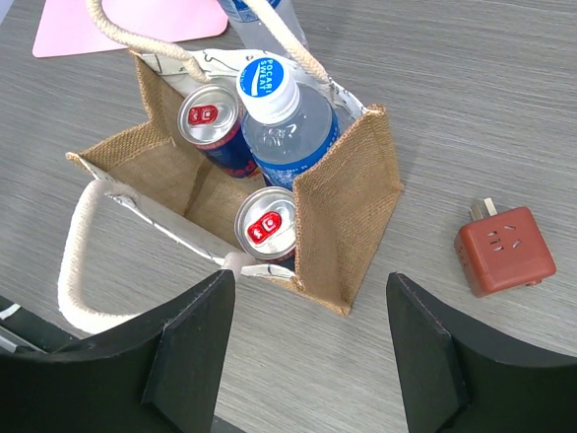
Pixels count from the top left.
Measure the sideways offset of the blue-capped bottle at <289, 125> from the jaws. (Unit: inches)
left by 0.5 inches
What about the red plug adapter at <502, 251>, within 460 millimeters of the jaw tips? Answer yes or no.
yes
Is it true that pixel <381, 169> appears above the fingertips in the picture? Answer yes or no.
yes
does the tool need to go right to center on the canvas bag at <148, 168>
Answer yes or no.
no
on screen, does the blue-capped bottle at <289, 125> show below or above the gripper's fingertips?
above
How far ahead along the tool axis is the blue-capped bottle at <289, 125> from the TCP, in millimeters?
approx. 107 millimeters
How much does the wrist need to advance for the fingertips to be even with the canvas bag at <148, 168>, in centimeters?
approx. 17.1 centimeters
